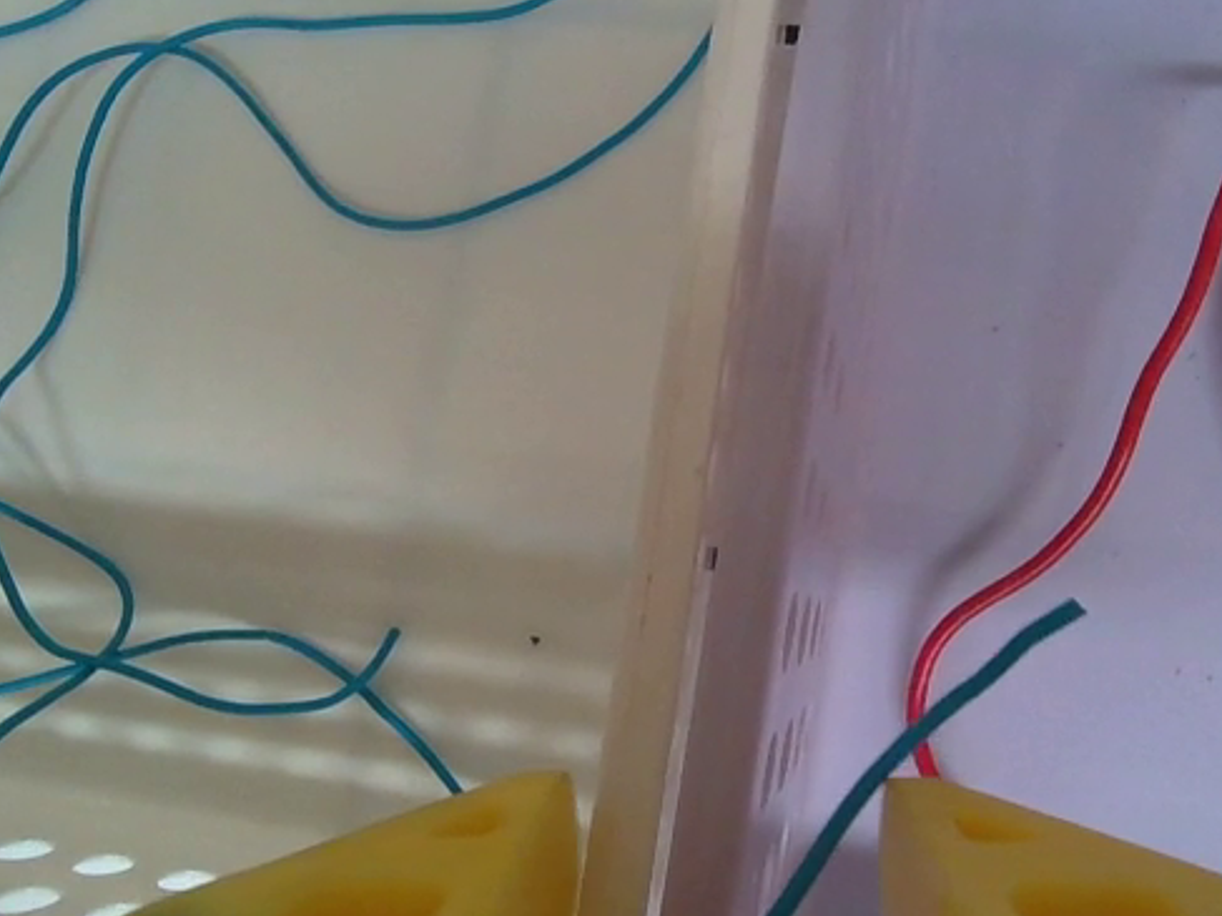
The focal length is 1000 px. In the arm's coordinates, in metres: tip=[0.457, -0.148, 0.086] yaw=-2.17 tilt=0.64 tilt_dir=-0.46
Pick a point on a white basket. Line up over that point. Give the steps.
White basket: pixel (417, 355)
Spot straight below the gripper: (727, 823)
Offset right in the picture ≈ -0.065 m
Offset up in the picture ≈ 0.070 m
Picture right, in the arm's axes = (cos(yaw), sin(yaw)) = (cos(-2.17), sin(-2.17)) = (-0.564, -0.826)
Picture up, in the arm's axes = (-sin(yaw), cos(yaw)) = (0.826, -0.564)
Move = offset right × picture right + offset up × picture up = -0.065 × (-0.564, -0.826) + 0.070 × (0.826, -0.564) = (0.094, 0.014) m
Goal = tip + move = (0.457, -0.148) + (0.094, 0.014) = (0.551, -0.134) m
Distance to move = √(0.094² + 0.014²) = 0.095 m
Lined up before the move (within 0.02 m)? 0.095 ≥ 0.02, so no
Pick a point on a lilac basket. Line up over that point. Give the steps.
Lilac basket: pixel (1095, 106)
Spot straight below the gripper: (727, 823)
Offset right in the picture ≈ 0.058 m
Offset up in the picture ≈ 0.109 m
Picture right, in the arm's axes = (cos(yaw), sin(yaw)) = (cos(-2.17), sin(-2.17)) = (-0.564, -0.826)
Picture up, in the arm's axes = (-sin(yaw), cos(yaw)) = (0.826, -0.564)
Move = offset right × picture right + offset up × picture up = 0.058 × (-0.564, -0.826) + 0.109 × (0.826, -0.564) = (0.057, -0.109) m
Goal = tip + move = (0.457, -0.148) + (0.057, -0.109) = (0.514, -0.257) m
Distance to move = √(0.057² + (-0.109)²) = 0.123 m
Lined up before the move (within 0.02 m)? 0.123 ≥ 0.02, so no
